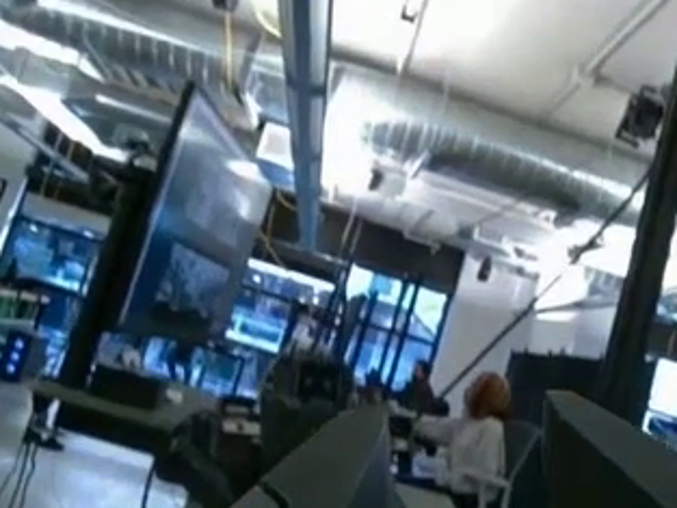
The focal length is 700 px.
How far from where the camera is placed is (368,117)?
408.0 centimetres

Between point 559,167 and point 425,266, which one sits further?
point 425,266

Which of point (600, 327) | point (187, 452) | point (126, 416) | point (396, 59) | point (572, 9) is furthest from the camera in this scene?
point (600, 327)

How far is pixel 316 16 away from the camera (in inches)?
116.43

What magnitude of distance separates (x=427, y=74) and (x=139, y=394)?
307.8 cm

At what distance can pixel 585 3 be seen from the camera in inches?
113.88

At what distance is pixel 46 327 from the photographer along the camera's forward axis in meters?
5.204

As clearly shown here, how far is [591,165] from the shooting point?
3890 millimetres

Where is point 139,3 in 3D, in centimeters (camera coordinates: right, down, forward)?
(-106.1, -134.5, 393.7)

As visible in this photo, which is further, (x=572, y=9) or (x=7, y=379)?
(x=7, y=379)

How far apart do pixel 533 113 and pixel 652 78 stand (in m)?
0.757

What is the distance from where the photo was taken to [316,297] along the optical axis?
4.873m

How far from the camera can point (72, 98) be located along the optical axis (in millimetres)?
5037

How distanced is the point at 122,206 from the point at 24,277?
446.3 cm

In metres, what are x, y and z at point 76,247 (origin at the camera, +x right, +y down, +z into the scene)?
(-1.894, -0.039, 5.273)

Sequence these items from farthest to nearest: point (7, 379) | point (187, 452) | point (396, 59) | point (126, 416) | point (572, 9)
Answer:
1. point (7, 379)
2. point (396, 59)
3. point (572, 9)
4. point (126, 416)
5. point (187, 452)

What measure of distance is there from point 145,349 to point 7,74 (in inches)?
173.34

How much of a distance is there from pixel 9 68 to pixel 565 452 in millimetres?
5517

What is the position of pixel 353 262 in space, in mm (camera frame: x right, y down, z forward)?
(118, 67, 5043)

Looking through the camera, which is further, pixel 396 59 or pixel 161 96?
pixel 161 96

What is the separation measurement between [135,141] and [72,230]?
0.796 meters

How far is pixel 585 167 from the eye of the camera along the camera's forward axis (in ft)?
12.729

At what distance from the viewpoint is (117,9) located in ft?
12.845
